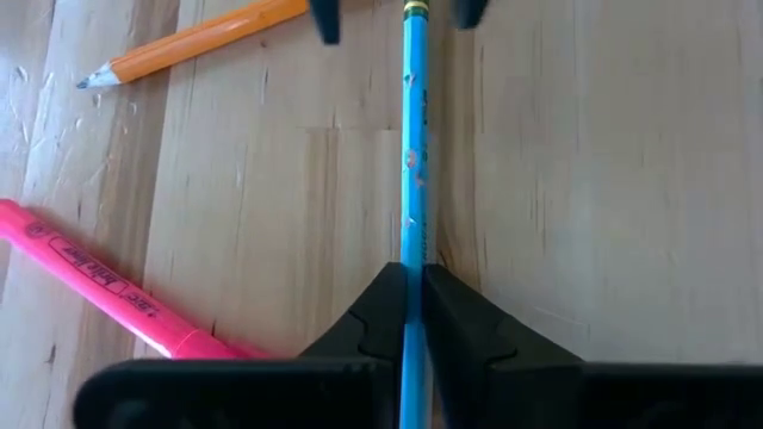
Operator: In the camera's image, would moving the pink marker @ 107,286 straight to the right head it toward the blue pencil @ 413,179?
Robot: yes
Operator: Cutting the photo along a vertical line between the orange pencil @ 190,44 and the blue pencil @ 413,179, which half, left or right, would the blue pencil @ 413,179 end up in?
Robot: right
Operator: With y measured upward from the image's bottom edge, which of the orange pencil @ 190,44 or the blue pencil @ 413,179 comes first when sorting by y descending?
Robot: the orange pencil
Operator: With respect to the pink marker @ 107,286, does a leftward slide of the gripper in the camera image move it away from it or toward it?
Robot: toward it
